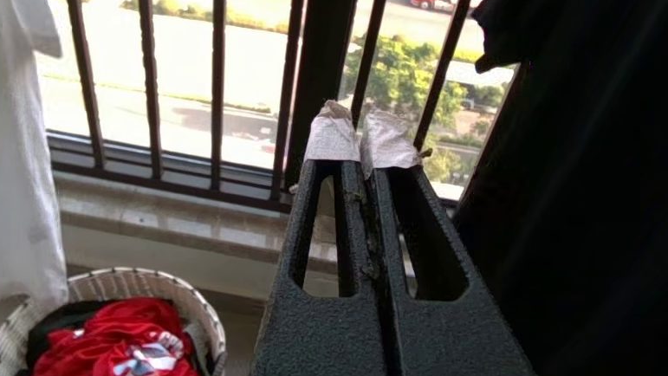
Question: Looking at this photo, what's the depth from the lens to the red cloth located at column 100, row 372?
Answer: 80 centimeters

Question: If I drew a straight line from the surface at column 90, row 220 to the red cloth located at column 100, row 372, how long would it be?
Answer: 62 centimeters

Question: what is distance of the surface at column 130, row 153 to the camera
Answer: 137 centimeters

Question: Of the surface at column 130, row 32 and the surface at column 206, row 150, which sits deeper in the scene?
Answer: the surface at column 206, row 150

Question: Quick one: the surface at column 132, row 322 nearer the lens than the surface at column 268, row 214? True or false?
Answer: true

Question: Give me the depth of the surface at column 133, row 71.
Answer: 122 centimeters

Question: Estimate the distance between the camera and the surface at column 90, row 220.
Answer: 133 centimeters

